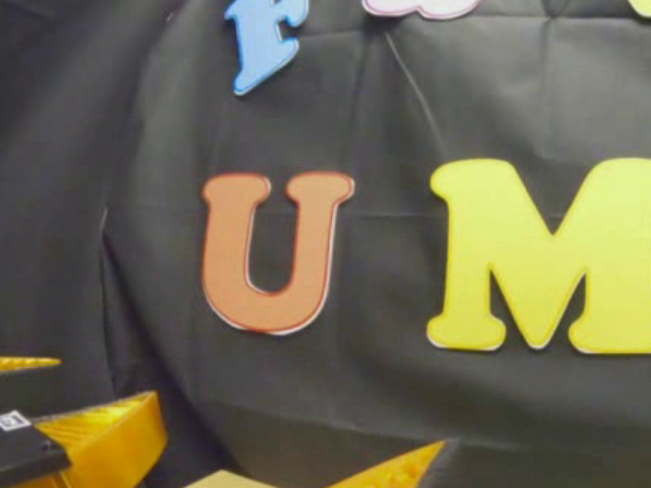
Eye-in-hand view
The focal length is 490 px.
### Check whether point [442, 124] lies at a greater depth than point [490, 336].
Yes.

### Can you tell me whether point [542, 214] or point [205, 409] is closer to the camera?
Point [542, 214] is closest.

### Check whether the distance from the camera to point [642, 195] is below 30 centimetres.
No.

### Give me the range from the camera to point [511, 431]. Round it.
Looks like 59 centimetres.

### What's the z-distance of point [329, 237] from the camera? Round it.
76 centimetres from the camera.

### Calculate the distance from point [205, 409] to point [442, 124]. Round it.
They're about 71 centimetres apart.

